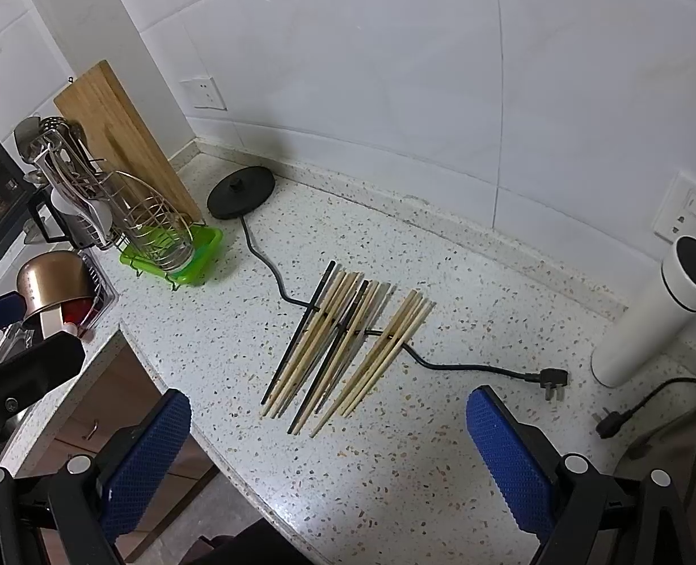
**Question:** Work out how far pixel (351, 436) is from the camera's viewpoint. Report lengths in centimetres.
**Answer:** 39.8

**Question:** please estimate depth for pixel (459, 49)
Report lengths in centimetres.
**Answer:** 29.7

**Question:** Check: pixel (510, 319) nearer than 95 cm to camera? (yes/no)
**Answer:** yes

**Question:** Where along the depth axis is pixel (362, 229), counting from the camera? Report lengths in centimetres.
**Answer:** 59.3

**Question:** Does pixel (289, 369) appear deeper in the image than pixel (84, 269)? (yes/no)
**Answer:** no

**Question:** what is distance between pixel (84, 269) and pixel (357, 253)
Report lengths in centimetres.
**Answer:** 70.5

